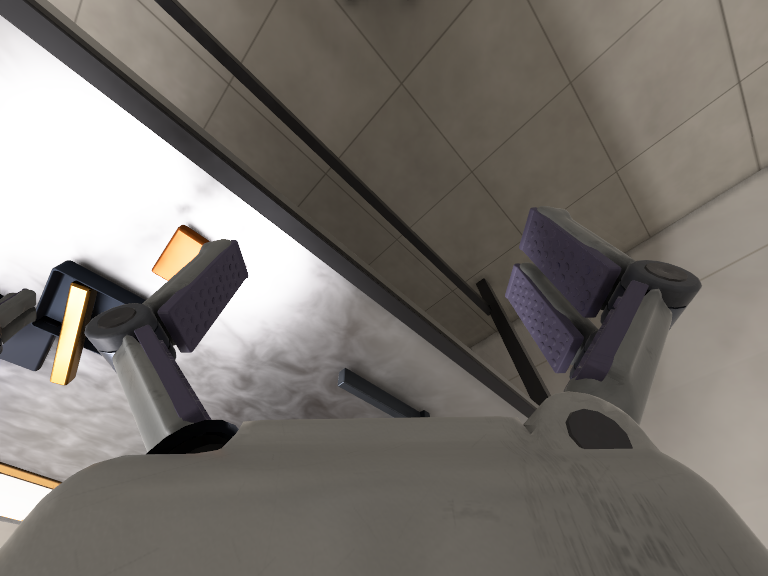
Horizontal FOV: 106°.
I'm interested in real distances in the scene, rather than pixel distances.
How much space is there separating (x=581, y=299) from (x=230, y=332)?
1.527 ft

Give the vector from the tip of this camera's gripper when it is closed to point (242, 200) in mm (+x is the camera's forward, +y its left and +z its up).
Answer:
(199, 158, 85)

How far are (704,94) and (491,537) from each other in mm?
1603

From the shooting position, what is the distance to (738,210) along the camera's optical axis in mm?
1114

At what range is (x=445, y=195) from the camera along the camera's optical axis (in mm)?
1180

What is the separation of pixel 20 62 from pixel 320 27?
870 mm

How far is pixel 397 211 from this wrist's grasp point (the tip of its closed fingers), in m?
1.130

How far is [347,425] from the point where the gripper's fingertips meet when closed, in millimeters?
93

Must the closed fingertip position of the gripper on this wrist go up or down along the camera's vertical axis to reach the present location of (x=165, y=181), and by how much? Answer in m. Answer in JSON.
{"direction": "up", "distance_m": 0.101}

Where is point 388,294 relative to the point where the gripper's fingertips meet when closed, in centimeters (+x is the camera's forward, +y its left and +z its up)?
(26.2, -0.8, -2.3)

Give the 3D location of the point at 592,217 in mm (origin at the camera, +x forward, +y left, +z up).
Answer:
(1243, -889, 301)

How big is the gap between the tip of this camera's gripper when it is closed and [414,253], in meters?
1.218

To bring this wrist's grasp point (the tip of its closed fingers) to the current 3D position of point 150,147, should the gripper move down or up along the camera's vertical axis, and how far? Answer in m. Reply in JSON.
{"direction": "up", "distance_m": 0.129}

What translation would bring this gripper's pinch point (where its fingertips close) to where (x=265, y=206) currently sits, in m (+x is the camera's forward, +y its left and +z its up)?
(0.191, 0.129, 0.076)

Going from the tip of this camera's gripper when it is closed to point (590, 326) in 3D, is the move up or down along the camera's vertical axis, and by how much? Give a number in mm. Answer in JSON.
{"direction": "down", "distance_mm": 27}

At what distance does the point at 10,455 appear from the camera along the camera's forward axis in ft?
2.129

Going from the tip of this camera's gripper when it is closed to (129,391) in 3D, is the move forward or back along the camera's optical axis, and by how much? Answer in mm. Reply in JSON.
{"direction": "back", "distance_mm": 61}

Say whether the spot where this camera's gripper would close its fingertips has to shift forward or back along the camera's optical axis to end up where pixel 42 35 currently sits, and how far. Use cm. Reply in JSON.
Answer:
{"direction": "forward", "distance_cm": 10.7}

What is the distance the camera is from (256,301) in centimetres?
41.1

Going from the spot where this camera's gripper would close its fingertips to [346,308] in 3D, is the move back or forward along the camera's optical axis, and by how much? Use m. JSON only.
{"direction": "forward", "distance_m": 0.290}
